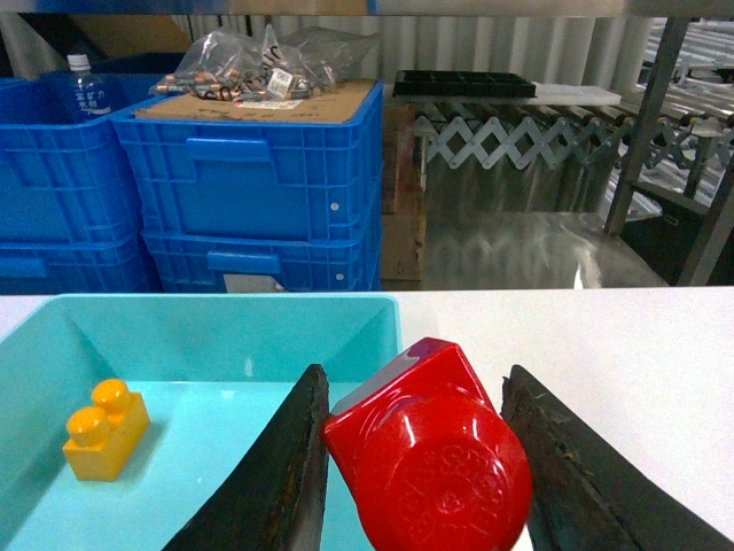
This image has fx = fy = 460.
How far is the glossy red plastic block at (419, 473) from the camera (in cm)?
7.3
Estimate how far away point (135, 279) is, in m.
0.674
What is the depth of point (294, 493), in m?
0.067
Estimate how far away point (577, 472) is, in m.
0.069
